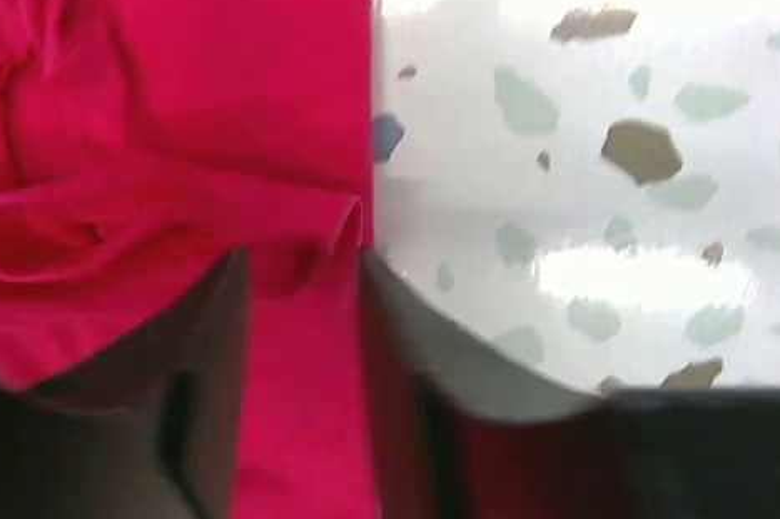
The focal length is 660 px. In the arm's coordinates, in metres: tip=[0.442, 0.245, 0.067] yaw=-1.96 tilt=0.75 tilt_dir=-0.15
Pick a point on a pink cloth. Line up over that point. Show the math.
Pink cloth: at (65, 34)
Where the gripper would land: (328, 232)
Offset right in the picture ≈ -0.071 m
Offset up in the picture ≈ 0.054 m
Picture right, in the arm's axes = (cos(yaw), sin(yaw)) = (cos(-1.96), sin(-1.96)) = (-0.379, -0.925)
Picture up, in the arm's axes = (-sin(yaw), cos(yaw)) = (0.925, -0.379)
Move = offset right × picture right + offset up × picture up = -0.071 × (-0.379, -0.925) + 0.054 × (0.925, -0.379) = (0.077, 0.045) m
New position = tip + move = (0.442, 0.245) + (0.077, 0.045) = (0.519, 0.290) m
Length of the move = √(0.077² + 0.045²) = 0.089 m
Lined up already (within 0.02 m)? 0.089 ≥ 0.02, so no
